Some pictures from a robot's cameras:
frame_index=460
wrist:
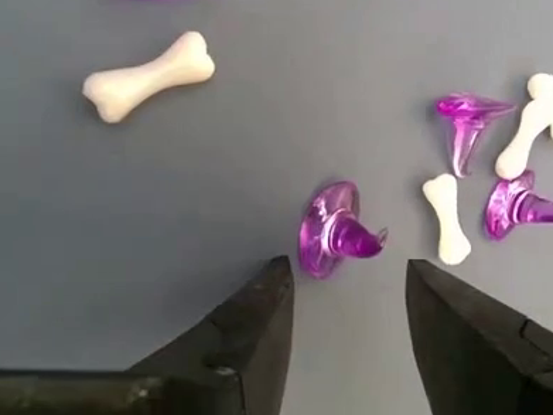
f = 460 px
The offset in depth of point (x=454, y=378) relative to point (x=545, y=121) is -5.7cm.
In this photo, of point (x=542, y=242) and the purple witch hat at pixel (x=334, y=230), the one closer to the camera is the purple witch hat at pixel (x=334, y=230).
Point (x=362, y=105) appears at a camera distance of 11.2cm.
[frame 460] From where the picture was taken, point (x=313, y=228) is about 11.0cm away.
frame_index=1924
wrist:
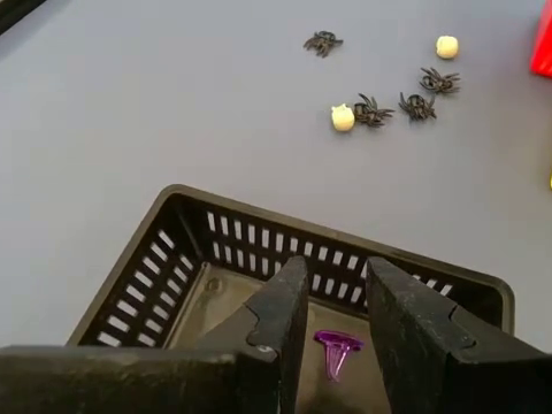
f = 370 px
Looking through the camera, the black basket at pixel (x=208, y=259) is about 20.0cm away.
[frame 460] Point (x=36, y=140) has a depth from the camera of 8.5cm.
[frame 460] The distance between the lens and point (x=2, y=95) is 8.2cm.
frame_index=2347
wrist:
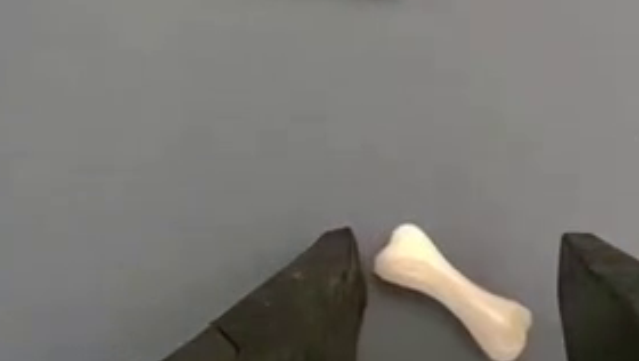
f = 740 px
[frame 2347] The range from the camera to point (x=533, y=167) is 12.2cm.
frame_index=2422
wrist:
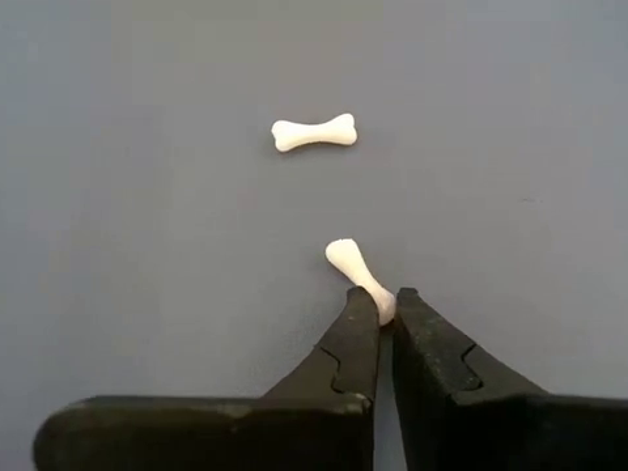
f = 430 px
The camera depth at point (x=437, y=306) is 10.3cm.
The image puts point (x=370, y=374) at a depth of 6.5cm.
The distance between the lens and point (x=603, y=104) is 12.6cm.
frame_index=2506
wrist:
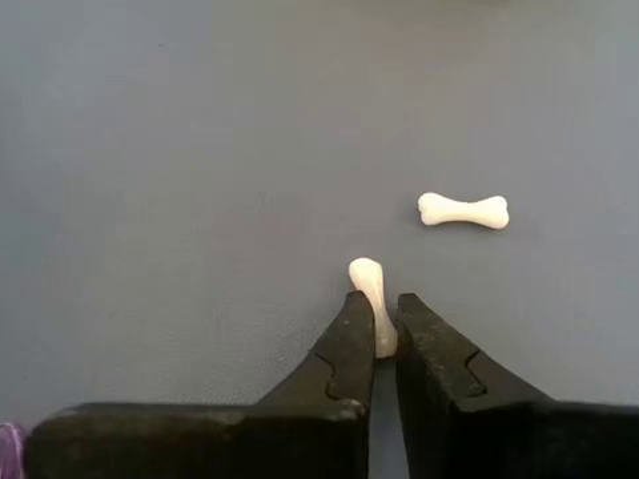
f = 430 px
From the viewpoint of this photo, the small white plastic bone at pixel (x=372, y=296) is 10.2cm away.
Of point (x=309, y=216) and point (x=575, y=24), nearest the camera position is point (x=309, y=216).
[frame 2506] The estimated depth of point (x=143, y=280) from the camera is 10.4cm.
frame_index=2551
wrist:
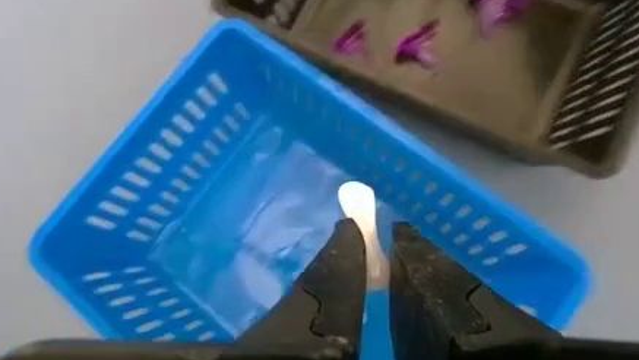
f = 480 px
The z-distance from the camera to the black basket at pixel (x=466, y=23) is 22.1cm.
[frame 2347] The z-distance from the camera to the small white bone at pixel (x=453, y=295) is 10.8cm.
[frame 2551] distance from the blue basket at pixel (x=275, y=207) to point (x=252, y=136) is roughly 3.4cm
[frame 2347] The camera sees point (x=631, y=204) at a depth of 12.3cm.
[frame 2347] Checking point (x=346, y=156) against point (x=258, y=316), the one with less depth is point (x=258, y=316).
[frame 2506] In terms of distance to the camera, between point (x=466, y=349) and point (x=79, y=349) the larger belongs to point (x=79, y=349).
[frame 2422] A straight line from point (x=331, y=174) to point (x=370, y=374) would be 6.3cm long.
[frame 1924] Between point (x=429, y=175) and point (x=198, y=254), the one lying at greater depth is point (x=429, y=175).
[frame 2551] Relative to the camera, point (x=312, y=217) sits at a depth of 20.9cm.
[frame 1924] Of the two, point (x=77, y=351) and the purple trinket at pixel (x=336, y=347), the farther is the purple trinket at pixel (x=336, y=347).
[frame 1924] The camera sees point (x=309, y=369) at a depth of 17.7cm.
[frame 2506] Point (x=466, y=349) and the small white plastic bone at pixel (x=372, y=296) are 3.1cm apart.
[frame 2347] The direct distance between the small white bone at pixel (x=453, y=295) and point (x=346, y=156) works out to 2.7cm.
